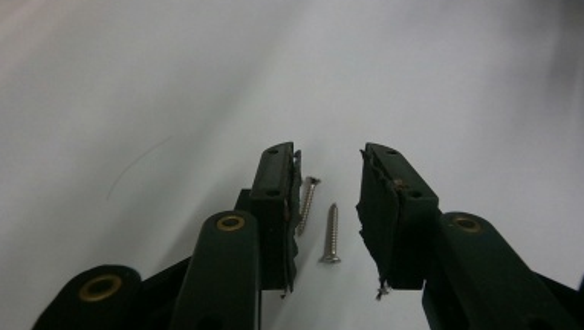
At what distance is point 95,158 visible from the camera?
0.438 ft

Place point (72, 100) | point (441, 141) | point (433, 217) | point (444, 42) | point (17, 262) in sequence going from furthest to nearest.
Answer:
point (444, 42) → point (441, 141) → point (72, 100) → point (17, 262) → point (433, 217)

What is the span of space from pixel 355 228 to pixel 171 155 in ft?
0.270

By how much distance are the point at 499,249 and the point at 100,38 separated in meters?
0.174

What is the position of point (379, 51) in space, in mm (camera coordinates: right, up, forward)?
(47, 61, 177)

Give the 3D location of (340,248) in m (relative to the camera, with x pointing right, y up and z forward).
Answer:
(0.020, -0.034, 0.135)

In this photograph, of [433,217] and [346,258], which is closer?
[433,217]

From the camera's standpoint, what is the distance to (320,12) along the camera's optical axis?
180mm

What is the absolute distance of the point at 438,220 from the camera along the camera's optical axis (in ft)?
0.238

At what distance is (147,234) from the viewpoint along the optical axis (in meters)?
0.126

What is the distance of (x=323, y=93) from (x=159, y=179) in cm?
8.4

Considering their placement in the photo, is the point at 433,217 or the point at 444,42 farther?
the point at 444,42

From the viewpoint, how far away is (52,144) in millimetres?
133

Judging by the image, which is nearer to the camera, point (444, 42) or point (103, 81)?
point (103, 81)

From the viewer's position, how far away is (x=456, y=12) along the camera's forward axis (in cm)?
19.7

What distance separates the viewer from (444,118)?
167 millimetres

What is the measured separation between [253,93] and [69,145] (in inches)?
3.09

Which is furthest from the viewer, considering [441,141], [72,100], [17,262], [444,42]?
[444,42]

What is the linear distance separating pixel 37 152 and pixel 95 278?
99 mm

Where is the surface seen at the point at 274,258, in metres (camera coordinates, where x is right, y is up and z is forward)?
(-0.004, -0.022, 0.079)

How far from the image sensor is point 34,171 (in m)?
0.128

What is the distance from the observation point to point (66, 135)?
0.135m
